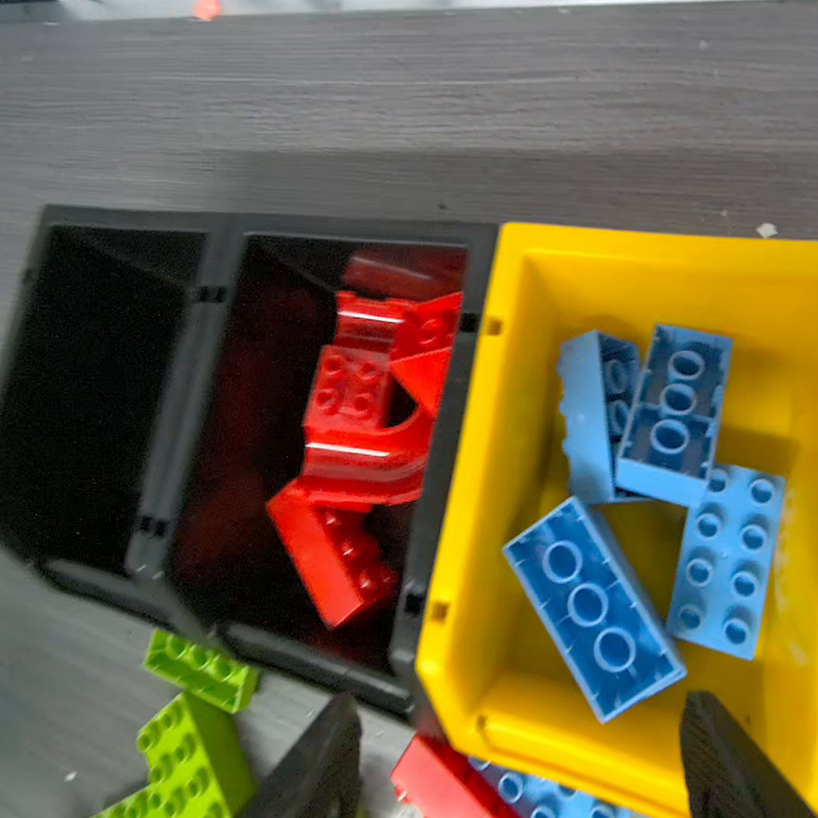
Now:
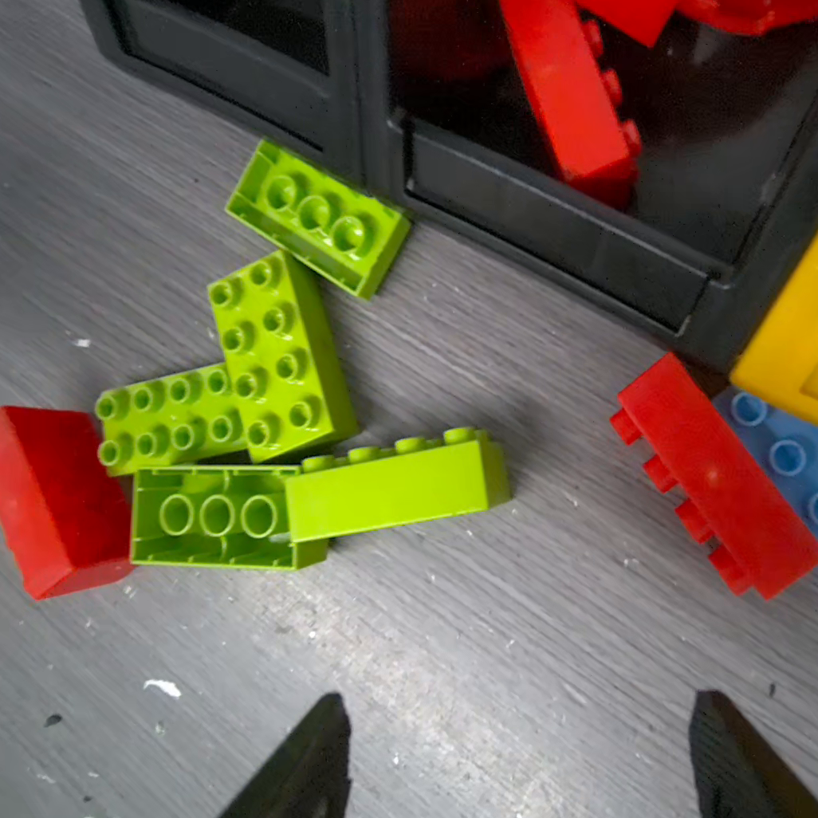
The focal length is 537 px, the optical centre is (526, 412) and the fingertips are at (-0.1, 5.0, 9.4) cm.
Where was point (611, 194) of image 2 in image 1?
[362, 631]
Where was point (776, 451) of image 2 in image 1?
[503, 783]
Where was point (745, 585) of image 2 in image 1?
out of view
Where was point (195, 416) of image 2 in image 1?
out of view
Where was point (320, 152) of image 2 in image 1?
[184, 637]
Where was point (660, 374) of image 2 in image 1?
[411, 753]
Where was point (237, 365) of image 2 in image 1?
[165, 791]
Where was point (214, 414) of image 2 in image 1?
out of view
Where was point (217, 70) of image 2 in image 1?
[116, 596]
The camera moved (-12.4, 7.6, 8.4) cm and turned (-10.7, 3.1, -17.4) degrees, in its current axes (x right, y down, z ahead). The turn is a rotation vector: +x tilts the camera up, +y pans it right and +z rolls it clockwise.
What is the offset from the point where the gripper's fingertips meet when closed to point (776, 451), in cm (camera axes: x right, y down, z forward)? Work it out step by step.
In image 1: (503, 783)
Lens distortion: small
Corrected for the turn = (503, 783) rotated by (10.7, -3.1, 17.4) degrees = (392, 629)
Parallax in x = 392 - 776 = -384 px
Pixels from centre = 392 - 526 = -134 px
Depth = (focal length × move right - pixels from centre × move ahead) / parallax = (537 × (-12.4) - (-134) × 8.4) / (-384) = (-6658.8 - (-1125.6)) / (-384) = -5533.2 / (-384) = 14.4 cm
Right of the camera = (x - centre x) × depth / focal length = (776 - 526) × 14.4 / 537 = 6.7 cm
Down from the camera = (y - centre y) × depth / focal length = (451 - 412) × 14.4 / 537 = 1.0 cm
From the fingertips = (right, down, depth) - fingertips = (6.7, 1.0, 14.4) - (-0.1, 5.0, 9.4) = (6.8, -4.0, 5.0) cm
Would the fingertips close on that exact spot? no
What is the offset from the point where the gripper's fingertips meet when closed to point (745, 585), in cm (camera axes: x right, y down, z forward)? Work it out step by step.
In image 1: out of view, so can't triangulate
Depth ≈ 14.3 cm
Right of the camera ≈ 5.8 cm
Down from the camera ≈ 4.3 cm
From the fingertips = (right, down, depth) - fingertips = (5.8, 4.3, 14.3) - (-0.1, 5.0, 9.4) = (5.9, -0.7, 4.9) cm
Would the fingertips close on that exact spot? no
